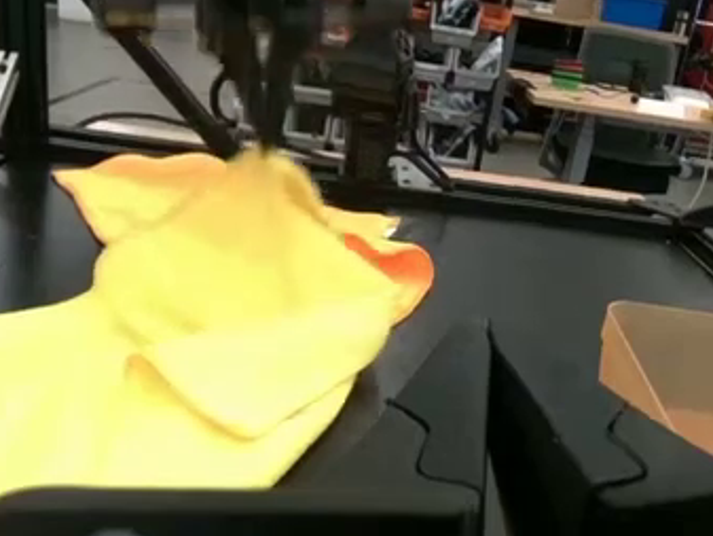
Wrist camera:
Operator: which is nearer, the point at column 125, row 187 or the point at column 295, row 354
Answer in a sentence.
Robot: Pretty sure it's the point at column 295, row 354.
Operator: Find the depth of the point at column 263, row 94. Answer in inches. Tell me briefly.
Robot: Somewhere near 15.9 inches.
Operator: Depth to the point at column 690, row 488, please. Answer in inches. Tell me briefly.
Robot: Maybe 2.2 inches.
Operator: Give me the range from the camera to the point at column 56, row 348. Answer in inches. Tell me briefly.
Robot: Estimated at 16.0 inches.
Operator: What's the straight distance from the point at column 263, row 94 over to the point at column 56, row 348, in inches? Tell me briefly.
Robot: Roughly 7.4 inches in a straight line.
